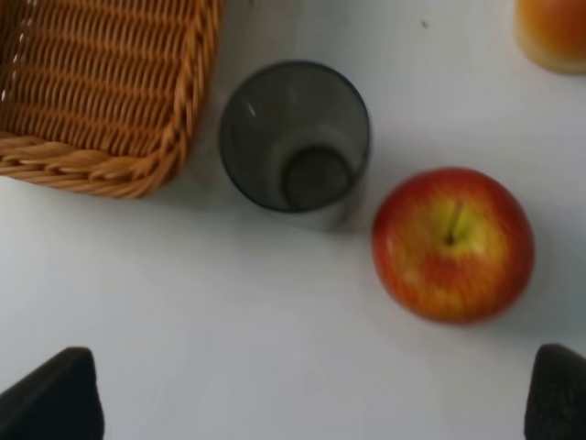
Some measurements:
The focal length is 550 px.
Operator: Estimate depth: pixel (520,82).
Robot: It's 33.3 cm away.
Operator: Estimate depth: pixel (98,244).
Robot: It's 35.5 cm away.
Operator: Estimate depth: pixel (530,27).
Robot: It's 30.8 cm away.
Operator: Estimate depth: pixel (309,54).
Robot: It's 35.3 cm away.
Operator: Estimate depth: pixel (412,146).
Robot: It's 33.7 cm away.
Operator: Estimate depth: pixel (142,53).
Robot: It's 35.1 cm away.
